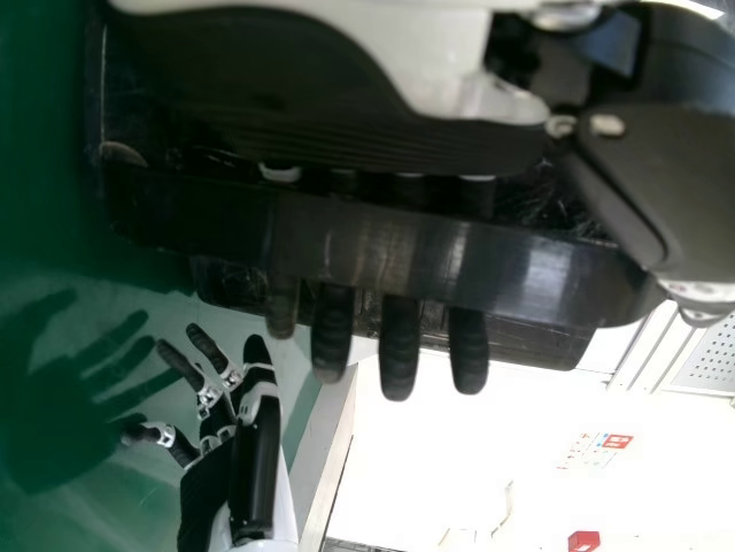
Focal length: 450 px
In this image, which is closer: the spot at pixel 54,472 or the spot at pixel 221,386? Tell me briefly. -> Pretty sure it's the spot at pixel 54,472.
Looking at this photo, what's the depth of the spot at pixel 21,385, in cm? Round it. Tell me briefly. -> Approximately 14 cm.
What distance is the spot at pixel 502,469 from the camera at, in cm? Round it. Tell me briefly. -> Roughly 84 cm.
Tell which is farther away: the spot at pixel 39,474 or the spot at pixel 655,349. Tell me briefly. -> The spot at pixel 655,349, by depth.
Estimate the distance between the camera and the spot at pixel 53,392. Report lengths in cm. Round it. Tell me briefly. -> The spot at pixel 53,392 sits about 16 cm away.
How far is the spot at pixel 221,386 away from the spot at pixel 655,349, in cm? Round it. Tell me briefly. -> About 64 cm.
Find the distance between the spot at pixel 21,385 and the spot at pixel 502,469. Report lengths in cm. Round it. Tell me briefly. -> It comes to 89 cm.
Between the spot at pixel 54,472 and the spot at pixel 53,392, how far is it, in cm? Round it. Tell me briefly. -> Estimated: 4 cm.
